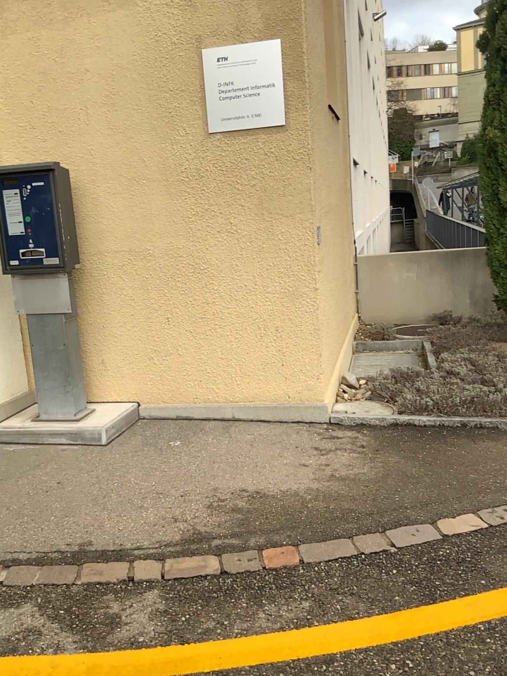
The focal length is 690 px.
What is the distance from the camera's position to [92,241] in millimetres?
4729

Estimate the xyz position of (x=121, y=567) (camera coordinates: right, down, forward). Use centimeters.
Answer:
(-56, 98, 298)

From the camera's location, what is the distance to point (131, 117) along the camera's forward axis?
4519 mm

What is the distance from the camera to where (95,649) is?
7.99ft

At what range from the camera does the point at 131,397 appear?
16.0 feet

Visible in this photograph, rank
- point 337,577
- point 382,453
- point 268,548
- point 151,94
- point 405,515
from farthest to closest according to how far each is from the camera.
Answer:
point 151,94, point 382,453, point 405,515, point 268,548, point 337,577

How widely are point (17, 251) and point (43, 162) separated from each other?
69 centimetres

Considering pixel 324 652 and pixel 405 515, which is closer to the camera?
pixel 324 652

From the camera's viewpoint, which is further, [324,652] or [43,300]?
[43,300]

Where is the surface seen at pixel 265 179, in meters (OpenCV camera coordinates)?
(0.08, -1.02, 4.44)

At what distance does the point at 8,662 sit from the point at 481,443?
115 inches

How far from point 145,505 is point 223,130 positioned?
238cm

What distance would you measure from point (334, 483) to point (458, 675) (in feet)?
5.04

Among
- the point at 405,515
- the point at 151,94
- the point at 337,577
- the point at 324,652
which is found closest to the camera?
the point at 324,652

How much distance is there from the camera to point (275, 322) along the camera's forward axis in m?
4.61

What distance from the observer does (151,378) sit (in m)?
4.84

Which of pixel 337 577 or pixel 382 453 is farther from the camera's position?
pixel 382 453

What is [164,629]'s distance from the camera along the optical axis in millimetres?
2537

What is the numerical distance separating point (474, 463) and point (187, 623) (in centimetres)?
202

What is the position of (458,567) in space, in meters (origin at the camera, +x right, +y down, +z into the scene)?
(0.85, 0.95, 2.91)

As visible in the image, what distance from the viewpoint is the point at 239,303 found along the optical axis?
4625mm

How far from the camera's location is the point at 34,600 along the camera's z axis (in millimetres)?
2772

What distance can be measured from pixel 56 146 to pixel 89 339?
133 centimetres
